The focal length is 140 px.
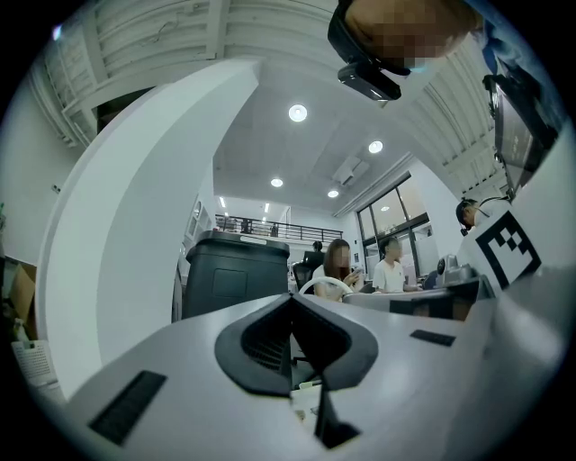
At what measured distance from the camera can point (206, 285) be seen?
51.6 centimetres

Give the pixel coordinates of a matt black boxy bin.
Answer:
(237, 275)

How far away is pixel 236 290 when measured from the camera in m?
0.584

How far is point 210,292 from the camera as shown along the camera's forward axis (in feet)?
1.667
